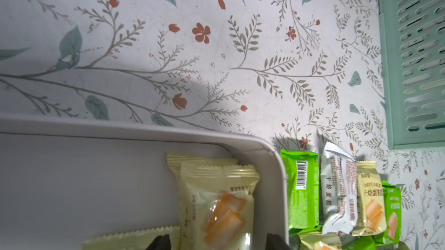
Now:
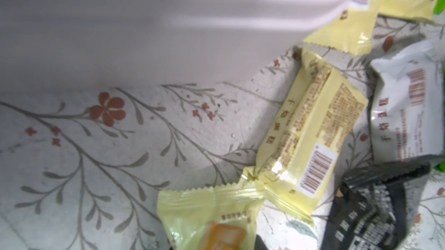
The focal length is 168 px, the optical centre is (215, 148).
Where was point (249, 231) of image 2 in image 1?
moved
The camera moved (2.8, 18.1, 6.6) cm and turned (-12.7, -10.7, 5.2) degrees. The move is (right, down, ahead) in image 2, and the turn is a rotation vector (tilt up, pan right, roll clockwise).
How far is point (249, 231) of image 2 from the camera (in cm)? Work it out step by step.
Match in image 1: it moved, so can't triangulate
Depth by eye ≈ 8.2 cm
